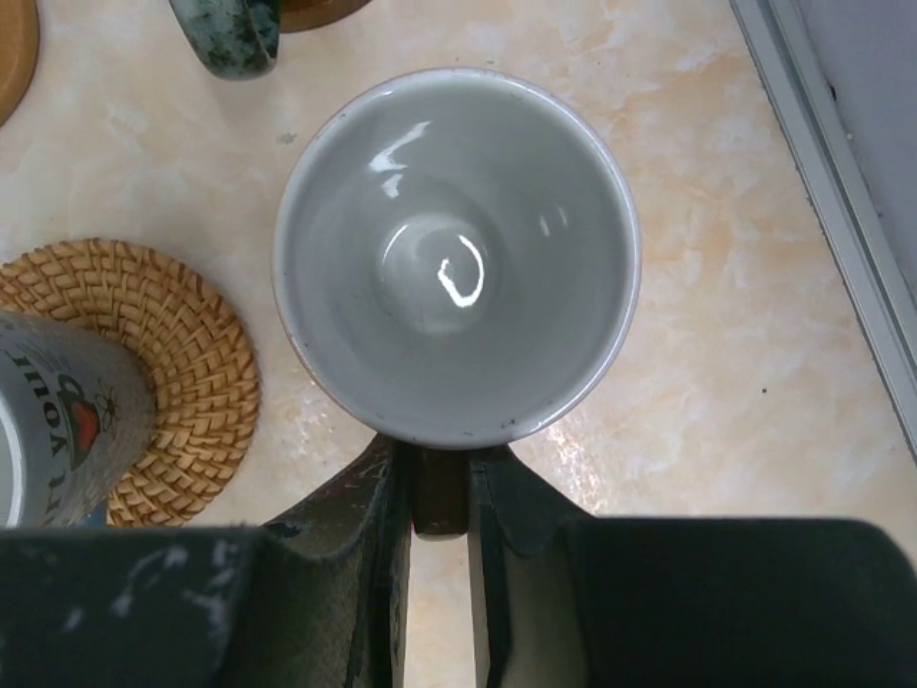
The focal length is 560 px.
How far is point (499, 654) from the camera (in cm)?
6.8
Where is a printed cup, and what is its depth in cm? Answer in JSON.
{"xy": [58, 416], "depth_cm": 11.8}
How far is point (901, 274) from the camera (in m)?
0.213
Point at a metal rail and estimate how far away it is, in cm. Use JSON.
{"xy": [846, 217], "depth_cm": 21.1}
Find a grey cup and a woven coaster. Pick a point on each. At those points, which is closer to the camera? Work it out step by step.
Grey cup: pixel (454, 257), depth ~ 12.8 cm
Woven coaster: pixel (174, 359), depth ~ 19.3 cm
Compare the depths: 12.8 < 19.3
Answer: grey cup
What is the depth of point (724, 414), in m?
0.212
